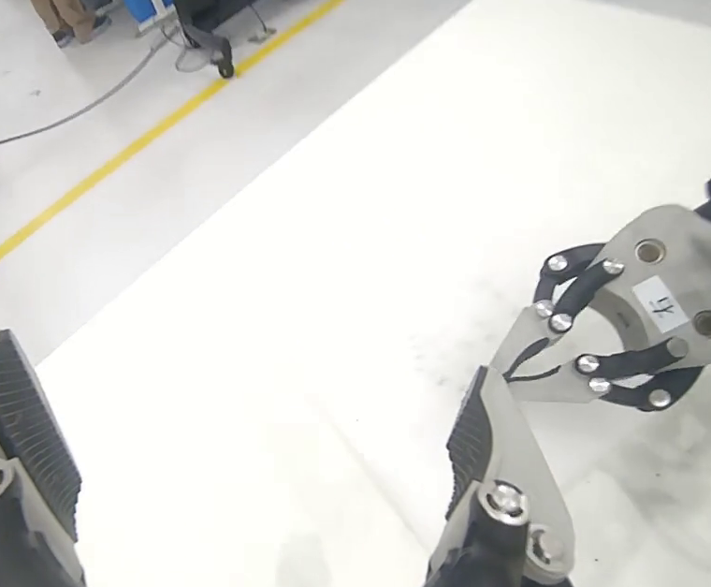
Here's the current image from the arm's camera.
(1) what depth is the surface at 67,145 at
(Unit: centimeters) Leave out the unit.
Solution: 210.3
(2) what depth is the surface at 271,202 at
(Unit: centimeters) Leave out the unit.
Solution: 47.8
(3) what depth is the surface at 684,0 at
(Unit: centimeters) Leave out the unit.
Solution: 196.3
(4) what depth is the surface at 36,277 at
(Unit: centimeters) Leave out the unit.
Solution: 154.2
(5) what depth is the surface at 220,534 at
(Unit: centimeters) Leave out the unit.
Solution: 28.4
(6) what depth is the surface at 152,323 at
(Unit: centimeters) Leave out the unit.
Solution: 40.0
